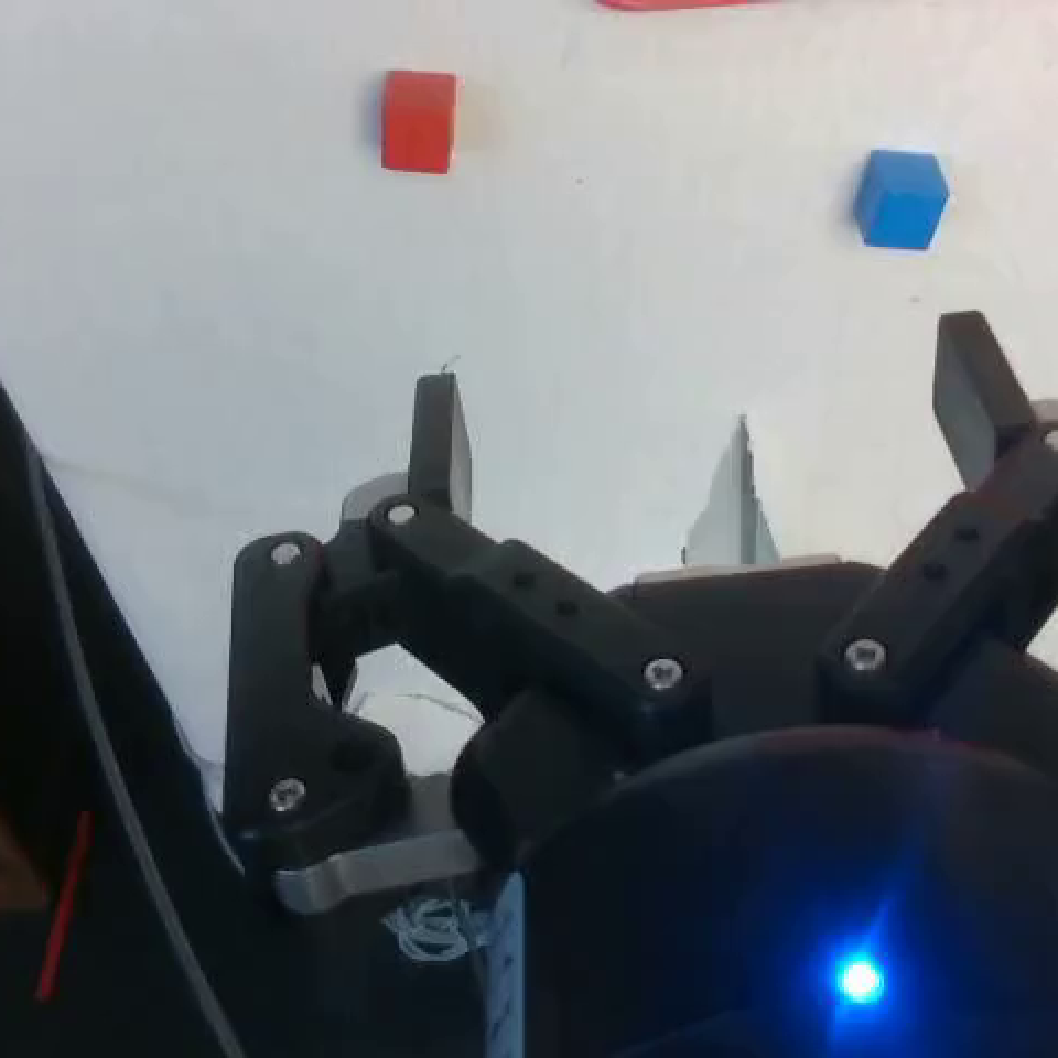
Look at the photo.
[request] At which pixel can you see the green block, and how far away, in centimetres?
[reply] This image doesn't seem to have a green block in it.
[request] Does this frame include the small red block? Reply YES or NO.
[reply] YES.
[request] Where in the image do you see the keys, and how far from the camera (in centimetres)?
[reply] This photo doesn't show any keys.
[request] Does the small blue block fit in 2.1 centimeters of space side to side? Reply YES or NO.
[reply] NO.
